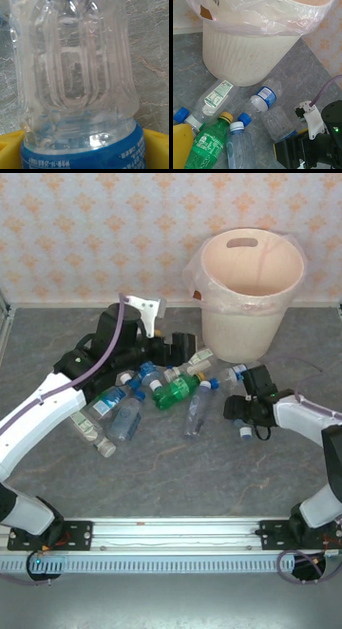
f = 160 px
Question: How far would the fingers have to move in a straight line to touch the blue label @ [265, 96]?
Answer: 0.324m.

